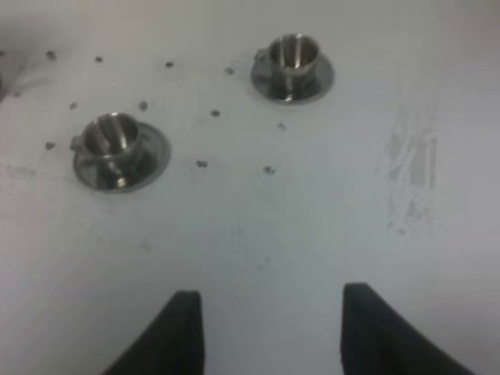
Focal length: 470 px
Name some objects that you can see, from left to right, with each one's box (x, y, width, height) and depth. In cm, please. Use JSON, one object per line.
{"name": "stainless steel cup", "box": [71, 112, 74, 64], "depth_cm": 48.2}
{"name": "metal saucer", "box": [73, 123, 98, 70], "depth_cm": 49.2}
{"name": "metal saucer", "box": [251, 52, 83, 52], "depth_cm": 55.1}
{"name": "stainless steel cup", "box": [266, 34, 54, 64], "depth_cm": 54.3}

